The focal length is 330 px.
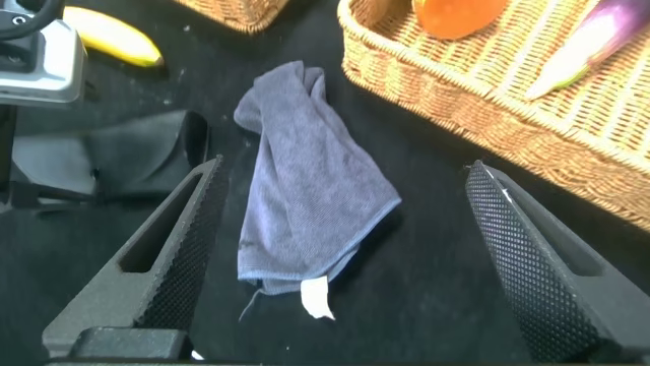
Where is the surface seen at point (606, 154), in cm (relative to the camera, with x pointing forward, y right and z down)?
(20.3, 17.7, -2.0)

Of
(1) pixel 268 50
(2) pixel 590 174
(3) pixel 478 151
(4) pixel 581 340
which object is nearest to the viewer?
(4) pixel 581 340

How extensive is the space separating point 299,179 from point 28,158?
0.25 m

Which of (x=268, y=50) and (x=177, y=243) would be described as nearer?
(x=177, y=243)

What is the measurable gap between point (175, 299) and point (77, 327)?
0.02 metres

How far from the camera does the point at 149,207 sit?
299 millimetres

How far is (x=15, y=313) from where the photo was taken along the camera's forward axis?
0.28 meters

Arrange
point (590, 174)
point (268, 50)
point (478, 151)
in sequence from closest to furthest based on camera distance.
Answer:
point (590, 174) < point (478, 151) < point (268, 50)

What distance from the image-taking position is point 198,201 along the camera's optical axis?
0.327ft

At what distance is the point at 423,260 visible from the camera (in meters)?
0.26

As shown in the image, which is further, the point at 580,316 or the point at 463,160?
the point at 463,160

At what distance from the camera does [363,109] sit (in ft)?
1.00

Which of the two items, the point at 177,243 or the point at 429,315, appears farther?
the point at 429,315

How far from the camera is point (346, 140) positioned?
0.922ft

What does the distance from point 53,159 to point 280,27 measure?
0.809ft

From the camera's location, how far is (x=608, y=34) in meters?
0.25

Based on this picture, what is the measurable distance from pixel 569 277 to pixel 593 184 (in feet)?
0.70

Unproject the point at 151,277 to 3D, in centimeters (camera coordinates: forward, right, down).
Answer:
(7.6, -4.0, 2.1)

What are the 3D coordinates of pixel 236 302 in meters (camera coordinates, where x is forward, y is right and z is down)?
(0.265, -0.070, 0.093)

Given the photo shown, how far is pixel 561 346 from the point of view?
7.6cm

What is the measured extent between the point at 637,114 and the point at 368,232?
0.24 meters

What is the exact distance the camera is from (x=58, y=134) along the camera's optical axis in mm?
291

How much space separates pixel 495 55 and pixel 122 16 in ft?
1.32
